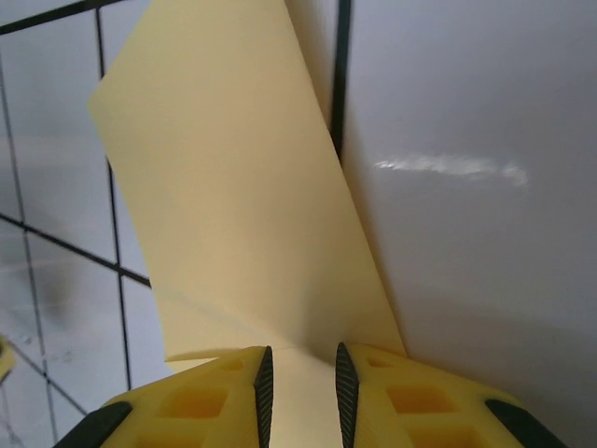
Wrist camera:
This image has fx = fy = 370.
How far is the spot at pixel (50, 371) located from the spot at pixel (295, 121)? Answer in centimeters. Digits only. 23.9
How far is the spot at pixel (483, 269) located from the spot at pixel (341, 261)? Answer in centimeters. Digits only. 3.1
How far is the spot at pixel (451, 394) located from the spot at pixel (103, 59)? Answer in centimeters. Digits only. 15.0
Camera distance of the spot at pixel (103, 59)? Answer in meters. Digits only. 0.132
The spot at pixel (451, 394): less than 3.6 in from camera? Yes
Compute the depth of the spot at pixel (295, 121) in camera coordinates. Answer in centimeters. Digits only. 8.8
